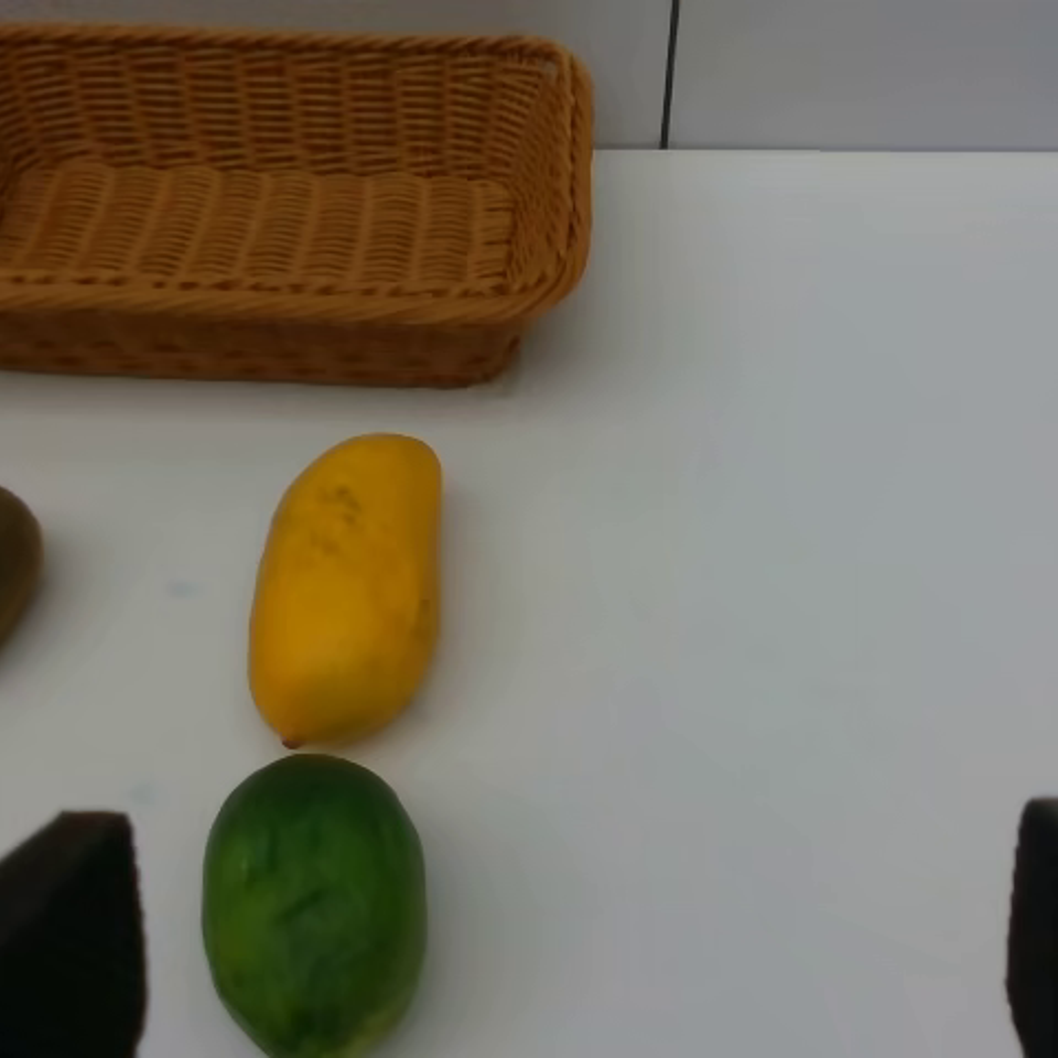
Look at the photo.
Can you tell me whether the tan basket or the mango is closer to the camera?
A) the tan basket B) the mango
=> B
Tell me how wide the mango is.
A) 11 inches B) 4 inches C) 2 inches D) 6 inches
=> C
